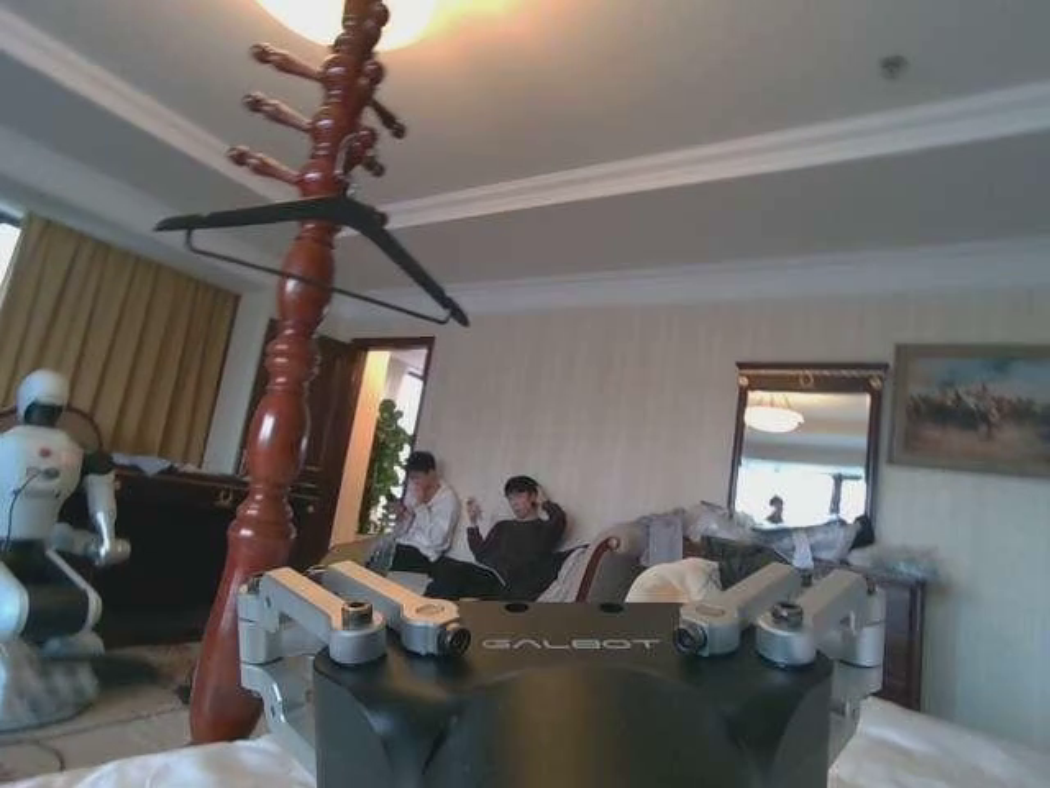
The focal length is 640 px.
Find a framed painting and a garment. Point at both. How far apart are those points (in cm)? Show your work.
Framed painting: pixel (972, 403), depth ≈ 299.6 cm
Garment: pixel (432, 521), depth ≈ 433.6 cm
Difference in the image plane ≈ 283.5 cm
Depth difference = 433.6 - 299.6 = 134.0 cm
Distance = √(difference in the image plane² + depth difference²) = √(283.5² + 134.0²) = 313.6 cm
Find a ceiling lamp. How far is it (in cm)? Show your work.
Location: (766, 417)
Opposite edges: (745, 413), (801, 413)
Span in the image = 801 - 745 = 56 px
Physical span ≈ 28.3 cm
Distance from the camera = focal length × physical span / span in the image = 640 × 28.3 / 56 = 323.4 cm
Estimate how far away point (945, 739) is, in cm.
114.4
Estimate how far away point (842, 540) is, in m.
2.812
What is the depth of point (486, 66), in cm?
263.6
